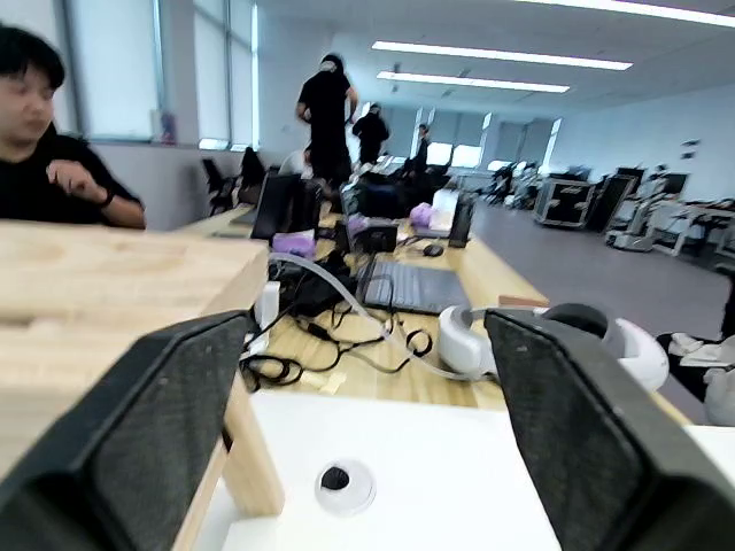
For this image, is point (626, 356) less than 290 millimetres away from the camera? No
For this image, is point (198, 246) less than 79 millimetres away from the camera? No
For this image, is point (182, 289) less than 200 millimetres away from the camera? Yes
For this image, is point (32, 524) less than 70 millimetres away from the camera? Yes
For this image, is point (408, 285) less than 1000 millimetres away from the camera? Yes
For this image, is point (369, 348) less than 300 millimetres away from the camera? No
